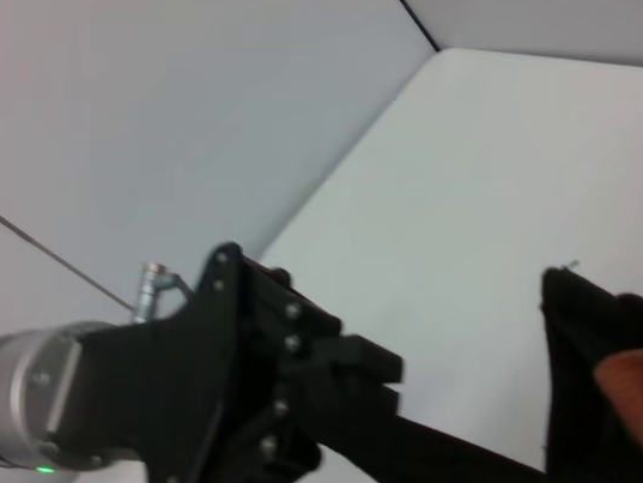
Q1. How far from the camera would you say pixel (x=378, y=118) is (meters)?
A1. 0.729 meters

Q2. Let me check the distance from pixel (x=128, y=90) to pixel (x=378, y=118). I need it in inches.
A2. 9.6 inches

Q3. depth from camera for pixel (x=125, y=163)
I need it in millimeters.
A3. 652 millimeters

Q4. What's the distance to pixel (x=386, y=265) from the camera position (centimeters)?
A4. 57.7 centimeters

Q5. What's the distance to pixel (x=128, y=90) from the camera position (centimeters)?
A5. 63.2 centimeters

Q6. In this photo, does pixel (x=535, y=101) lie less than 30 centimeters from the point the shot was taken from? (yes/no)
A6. no

